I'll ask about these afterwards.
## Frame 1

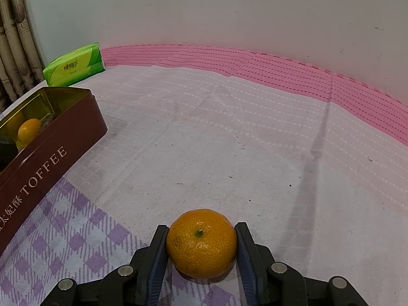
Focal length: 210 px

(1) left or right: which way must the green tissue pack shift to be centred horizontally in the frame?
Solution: Right.
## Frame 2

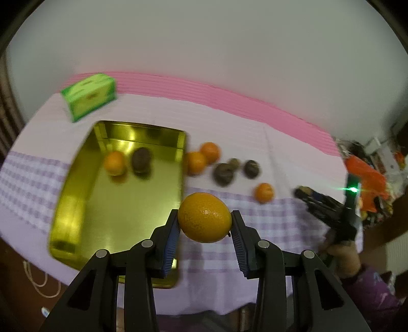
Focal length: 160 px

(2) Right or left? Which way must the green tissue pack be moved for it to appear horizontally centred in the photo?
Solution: Right.
